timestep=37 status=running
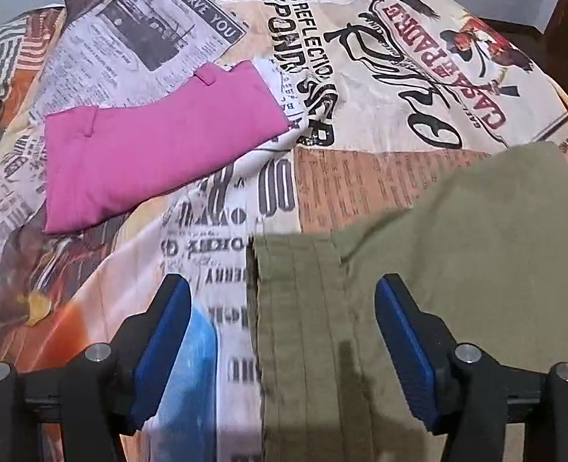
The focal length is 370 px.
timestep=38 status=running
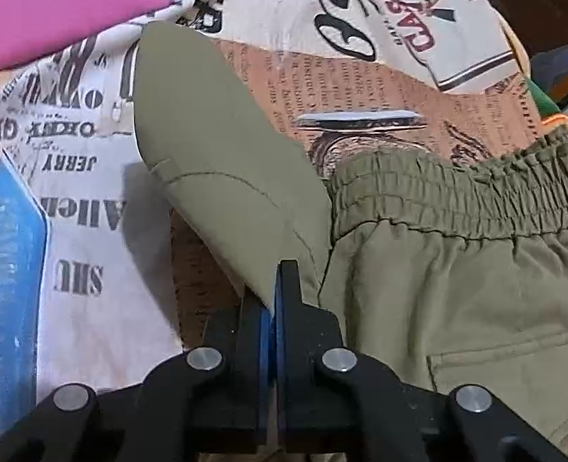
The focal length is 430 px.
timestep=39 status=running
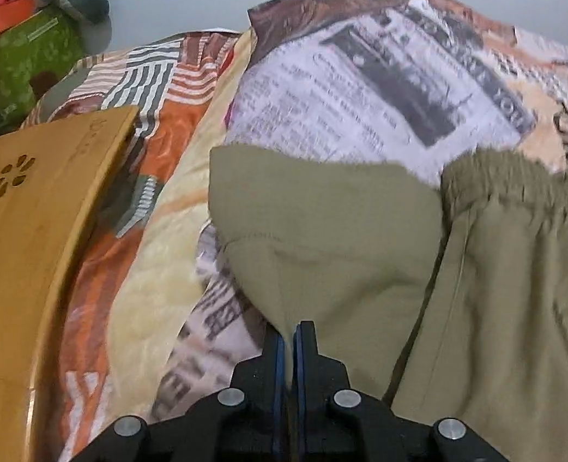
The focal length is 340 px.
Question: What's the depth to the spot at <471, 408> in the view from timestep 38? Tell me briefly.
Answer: 67 mm, roughly.

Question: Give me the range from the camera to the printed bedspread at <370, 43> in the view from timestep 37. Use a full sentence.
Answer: The printed bedspread at <370, 43> in the view from timestep 37 sits about 451 mm away.

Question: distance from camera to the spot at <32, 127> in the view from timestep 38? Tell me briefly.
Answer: I'd say 223 mm.

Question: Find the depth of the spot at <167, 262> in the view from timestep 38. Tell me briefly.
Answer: I'd say 197 mm.

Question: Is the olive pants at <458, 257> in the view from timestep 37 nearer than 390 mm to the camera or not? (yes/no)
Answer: Yes.

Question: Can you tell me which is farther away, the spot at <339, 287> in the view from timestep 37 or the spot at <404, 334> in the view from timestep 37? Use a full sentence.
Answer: I think the spot at <339, 287> in the view from timestep 37.

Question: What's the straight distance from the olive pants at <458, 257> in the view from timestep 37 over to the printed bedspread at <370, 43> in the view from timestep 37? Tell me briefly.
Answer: Roughly 350 mm.

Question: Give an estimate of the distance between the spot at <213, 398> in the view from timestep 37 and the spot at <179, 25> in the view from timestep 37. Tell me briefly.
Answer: It's about 478 mm.

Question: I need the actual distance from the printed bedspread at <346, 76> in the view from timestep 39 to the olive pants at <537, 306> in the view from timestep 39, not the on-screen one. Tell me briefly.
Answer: Just about 264 mm.

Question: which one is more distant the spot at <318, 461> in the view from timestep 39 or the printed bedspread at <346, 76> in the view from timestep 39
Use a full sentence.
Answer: That would be the printed bedspread at <346, 76> in the view from timestep 39.

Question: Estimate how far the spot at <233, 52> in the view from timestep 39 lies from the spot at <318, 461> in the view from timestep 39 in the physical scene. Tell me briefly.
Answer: About 501 mm, straight-line.

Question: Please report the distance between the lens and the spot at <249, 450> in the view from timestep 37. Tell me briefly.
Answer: It's roughly 169 mm from the lens.

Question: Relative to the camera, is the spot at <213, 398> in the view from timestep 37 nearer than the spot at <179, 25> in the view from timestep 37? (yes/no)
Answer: Yes.

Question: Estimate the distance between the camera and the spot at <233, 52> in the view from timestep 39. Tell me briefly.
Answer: The depth is 442 mm.

